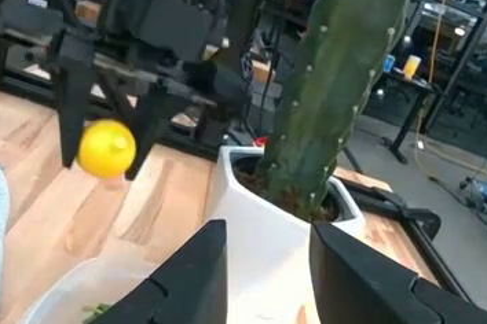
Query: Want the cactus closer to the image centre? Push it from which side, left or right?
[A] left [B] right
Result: B
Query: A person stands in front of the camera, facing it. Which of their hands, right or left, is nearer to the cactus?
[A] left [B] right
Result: A
